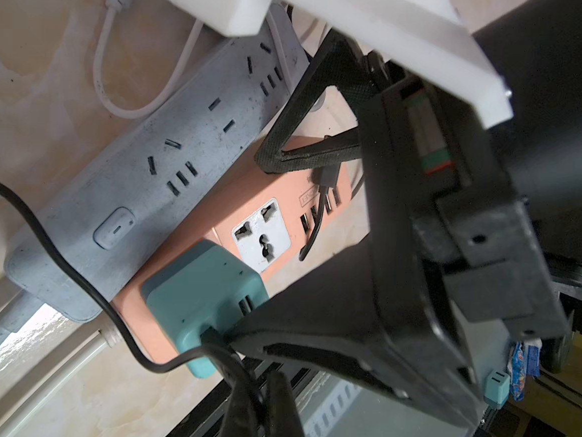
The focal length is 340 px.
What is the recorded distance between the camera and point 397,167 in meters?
0.095

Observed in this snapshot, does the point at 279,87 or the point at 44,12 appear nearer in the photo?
the point at 44,12

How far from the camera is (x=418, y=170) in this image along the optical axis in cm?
9.1

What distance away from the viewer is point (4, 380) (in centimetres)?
14.1

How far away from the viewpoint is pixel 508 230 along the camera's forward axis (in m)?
0.080

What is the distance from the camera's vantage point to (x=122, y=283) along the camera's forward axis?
0.474 ft

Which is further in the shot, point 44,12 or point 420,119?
point 44,12

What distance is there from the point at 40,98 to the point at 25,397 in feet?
0.428

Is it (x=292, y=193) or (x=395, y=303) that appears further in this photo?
(x=292, y=193)

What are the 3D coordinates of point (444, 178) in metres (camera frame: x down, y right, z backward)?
(-0.009, 0.037, -0.087)

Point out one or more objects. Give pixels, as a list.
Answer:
- black cable [23,205]

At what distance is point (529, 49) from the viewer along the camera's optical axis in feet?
0.316

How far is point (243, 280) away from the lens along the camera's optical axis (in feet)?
0.452

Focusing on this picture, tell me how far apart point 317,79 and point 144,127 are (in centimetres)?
8.3

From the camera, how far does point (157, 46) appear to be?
0.161 meters

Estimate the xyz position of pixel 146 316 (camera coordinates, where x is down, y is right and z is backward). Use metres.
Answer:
(0.043, -0.069, -0.154)

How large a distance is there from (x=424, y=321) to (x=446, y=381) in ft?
0.094

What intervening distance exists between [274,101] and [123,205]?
0.316 ft
